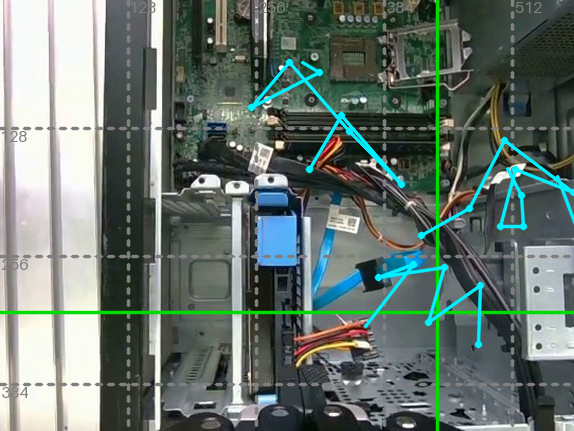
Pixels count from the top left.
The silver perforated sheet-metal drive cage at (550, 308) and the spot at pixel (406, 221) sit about 16.8 cm from each other.
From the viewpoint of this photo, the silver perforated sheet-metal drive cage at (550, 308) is 22.7 cm away.
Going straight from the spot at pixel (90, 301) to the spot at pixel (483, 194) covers 34.2 cm.
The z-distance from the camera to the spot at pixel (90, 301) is 36.0 cm.
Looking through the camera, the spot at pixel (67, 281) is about 36.0 cm away.
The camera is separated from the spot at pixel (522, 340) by 22.9 cm.
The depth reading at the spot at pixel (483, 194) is 34.0 cm.
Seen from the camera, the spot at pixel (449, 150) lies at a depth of 37.9 cm.
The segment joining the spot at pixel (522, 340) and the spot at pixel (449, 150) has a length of 19.6 cm.
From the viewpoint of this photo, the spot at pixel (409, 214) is 31.4 cm away.
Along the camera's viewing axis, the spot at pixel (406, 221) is 38.6 cm out.
